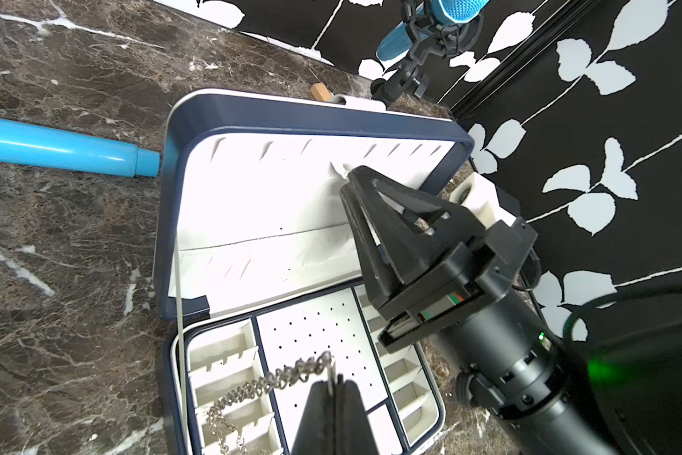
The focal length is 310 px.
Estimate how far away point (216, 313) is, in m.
0.246
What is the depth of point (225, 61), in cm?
46.6
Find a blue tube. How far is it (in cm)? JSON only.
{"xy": [45, 151], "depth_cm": 27.0}
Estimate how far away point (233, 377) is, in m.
0.232
